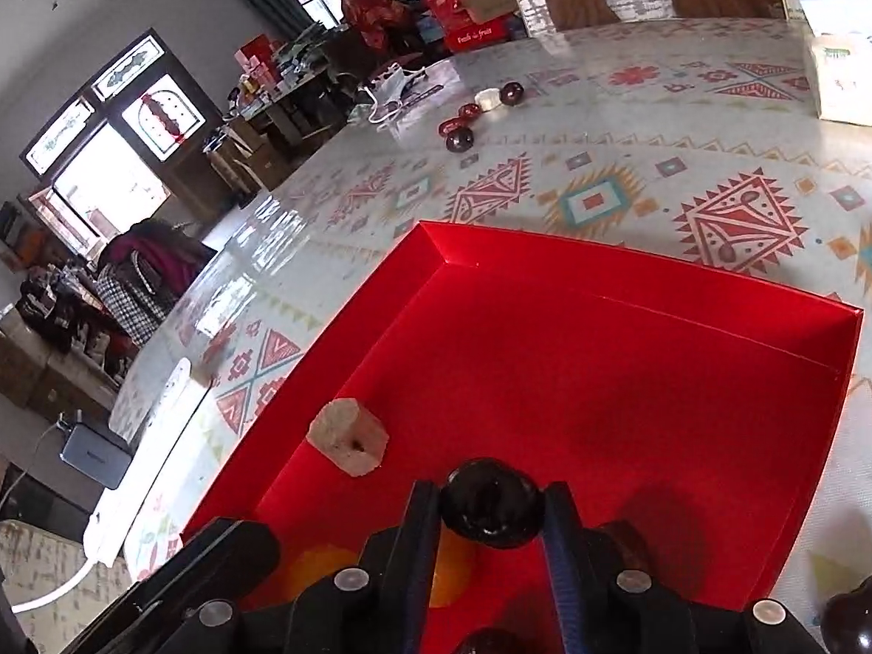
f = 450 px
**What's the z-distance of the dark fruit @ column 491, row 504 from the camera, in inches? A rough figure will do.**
4 in.

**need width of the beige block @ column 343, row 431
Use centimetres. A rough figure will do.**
3 cm.

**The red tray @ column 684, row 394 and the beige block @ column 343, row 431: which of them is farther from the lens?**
The beige block.

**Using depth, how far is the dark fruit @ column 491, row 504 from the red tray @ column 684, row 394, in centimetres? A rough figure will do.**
9 cm.

